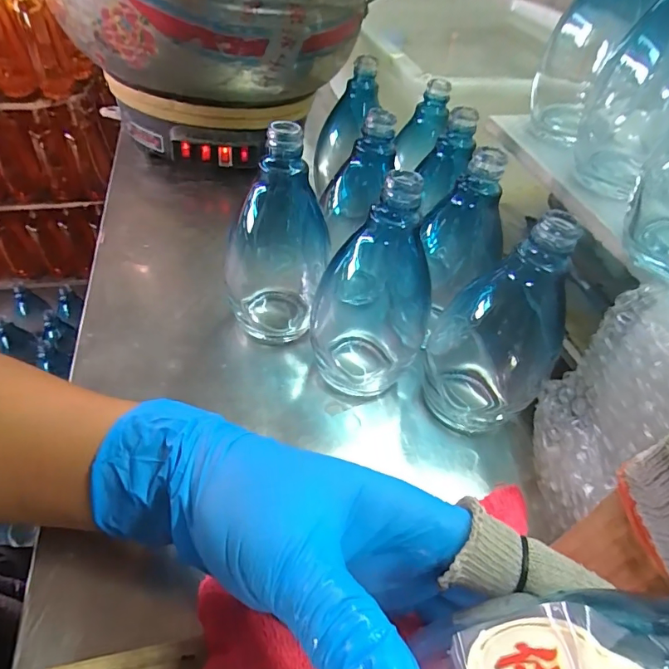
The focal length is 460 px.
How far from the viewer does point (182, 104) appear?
1.466 ft

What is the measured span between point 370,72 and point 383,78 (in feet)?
0.053

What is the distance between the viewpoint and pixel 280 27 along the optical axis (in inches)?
16.03

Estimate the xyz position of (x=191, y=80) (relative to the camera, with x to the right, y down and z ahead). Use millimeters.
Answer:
(-129, -230, 417)

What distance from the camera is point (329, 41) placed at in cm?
45.3

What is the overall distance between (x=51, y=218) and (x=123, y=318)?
2.983 ft

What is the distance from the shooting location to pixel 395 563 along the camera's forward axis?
0.154 m

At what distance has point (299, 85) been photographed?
1.579 feet

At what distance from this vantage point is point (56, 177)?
1065 millimetres

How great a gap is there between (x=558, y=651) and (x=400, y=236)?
275 mm

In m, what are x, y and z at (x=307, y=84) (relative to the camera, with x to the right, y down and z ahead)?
(-0.029, -0.268, 0.494)

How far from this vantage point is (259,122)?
0.489m

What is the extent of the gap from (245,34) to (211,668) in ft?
1.444

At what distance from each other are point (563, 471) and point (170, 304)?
29.7 cm

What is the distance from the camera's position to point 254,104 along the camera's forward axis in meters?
0.465

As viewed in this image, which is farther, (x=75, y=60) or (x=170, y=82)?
(x=75, y=60)

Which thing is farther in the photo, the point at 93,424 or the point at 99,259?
the point at 99,259

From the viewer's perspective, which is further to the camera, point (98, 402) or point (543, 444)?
point (543, 444)

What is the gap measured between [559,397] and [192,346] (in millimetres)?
245

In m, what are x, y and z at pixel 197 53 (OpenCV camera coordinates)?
(-0.118, -0.242, 0.398)

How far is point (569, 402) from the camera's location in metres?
0.274

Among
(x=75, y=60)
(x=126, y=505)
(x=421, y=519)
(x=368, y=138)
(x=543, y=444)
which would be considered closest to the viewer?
(x=421, y=519)

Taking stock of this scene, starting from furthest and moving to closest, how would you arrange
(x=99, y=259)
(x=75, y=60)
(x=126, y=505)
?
(x=75, y=60), (x=99, y=259), (x=126, y=505)
